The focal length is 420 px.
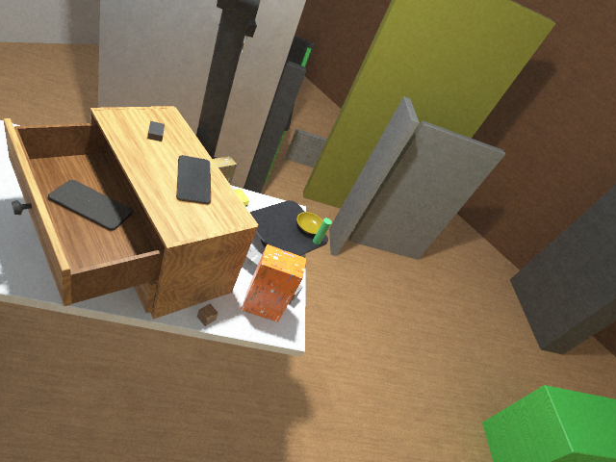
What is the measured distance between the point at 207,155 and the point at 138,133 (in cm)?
15.6

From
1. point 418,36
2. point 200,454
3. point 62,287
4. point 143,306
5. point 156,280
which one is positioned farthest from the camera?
point 418,36

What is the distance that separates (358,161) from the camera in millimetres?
2684

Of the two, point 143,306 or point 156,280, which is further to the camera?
point 143,306

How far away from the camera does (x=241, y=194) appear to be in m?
1.242

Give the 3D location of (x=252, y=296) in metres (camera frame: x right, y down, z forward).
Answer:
(-0.128, 0.152, 0.959)

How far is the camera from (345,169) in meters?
2.731

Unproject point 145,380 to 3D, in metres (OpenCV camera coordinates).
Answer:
(-0.662, 0.610, 1.705)

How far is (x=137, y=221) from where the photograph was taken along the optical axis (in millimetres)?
908

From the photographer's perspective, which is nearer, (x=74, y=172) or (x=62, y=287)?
(x=62, y=287)

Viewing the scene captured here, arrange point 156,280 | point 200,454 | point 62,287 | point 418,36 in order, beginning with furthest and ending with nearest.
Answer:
1. point 418,36
2. point 200,454
3. point 156,280
4. point 62,287

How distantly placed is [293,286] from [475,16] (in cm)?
187.9

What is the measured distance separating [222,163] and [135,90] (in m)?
1.322

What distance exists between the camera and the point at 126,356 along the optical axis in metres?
1.743

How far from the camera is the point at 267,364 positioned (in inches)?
76.50

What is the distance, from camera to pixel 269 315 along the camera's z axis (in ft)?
3.270

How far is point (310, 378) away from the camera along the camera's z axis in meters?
1.971

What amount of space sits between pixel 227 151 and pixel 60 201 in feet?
5.006

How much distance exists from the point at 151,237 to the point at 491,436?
1976mm

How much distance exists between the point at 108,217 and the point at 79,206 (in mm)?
61

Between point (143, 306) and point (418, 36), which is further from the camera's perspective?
point (418, 36)

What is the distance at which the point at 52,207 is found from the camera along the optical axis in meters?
0.857

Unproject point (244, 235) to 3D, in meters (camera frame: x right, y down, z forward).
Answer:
(-0.131, 0.009, 0.864)
